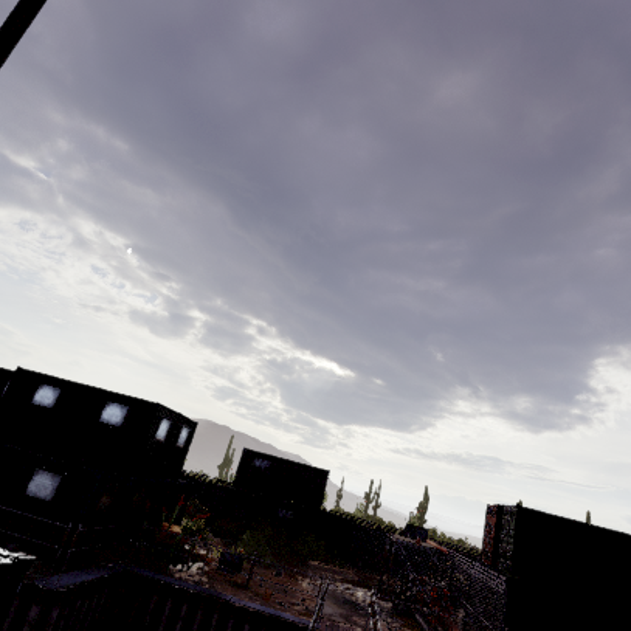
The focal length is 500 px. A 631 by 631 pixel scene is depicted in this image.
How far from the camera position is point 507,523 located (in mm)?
21923

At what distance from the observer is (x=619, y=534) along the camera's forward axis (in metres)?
20.0

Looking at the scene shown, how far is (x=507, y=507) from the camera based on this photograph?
2232cm

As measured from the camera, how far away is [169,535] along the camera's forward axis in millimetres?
18383

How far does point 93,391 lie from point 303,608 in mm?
10868

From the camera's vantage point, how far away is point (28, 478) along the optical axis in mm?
16132

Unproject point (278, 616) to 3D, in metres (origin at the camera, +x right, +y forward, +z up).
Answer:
(-1.07, 15.98, -9.20)

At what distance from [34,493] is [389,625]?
13.0 m

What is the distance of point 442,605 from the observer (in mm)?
21514

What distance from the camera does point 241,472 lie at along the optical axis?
1359 inches

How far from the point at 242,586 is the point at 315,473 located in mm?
16308

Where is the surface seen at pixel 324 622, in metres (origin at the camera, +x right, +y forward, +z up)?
(0.37, 16.55, -9.74)

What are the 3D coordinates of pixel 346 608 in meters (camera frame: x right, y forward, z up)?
(1.26, 19.50, -10.99)

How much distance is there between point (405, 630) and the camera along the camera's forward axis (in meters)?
18.0

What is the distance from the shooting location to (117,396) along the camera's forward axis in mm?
19414
